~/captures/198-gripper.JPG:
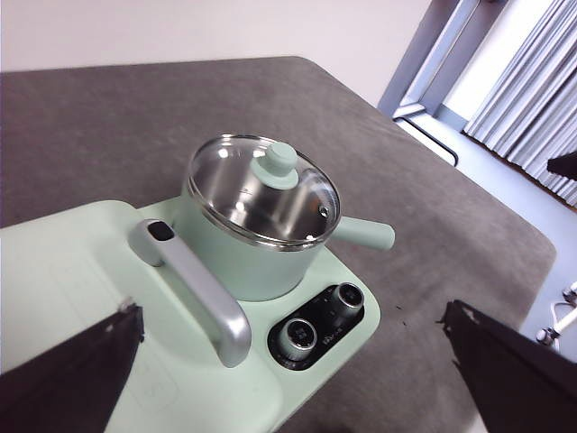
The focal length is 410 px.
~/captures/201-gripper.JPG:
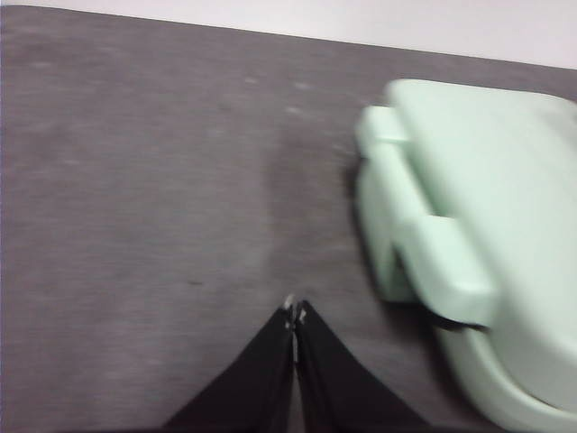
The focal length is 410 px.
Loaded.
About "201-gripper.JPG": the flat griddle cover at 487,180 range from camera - 226 mm.
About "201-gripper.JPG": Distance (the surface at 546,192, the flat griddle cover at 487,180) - 32 mm.
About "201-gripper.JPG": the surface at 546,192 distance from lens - 223 mm.
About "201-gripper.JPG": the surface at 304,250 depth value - 291 mm.
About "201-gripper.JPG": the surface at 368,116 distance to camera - 300 mm.
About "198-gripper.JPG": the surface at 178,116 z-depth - 690 mm.
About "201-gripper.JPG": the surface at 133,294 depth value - 243 mm.
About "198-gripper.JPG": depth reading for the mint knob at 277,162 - 379 mm.
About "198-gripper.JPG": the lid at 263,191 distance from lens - 376 mm.
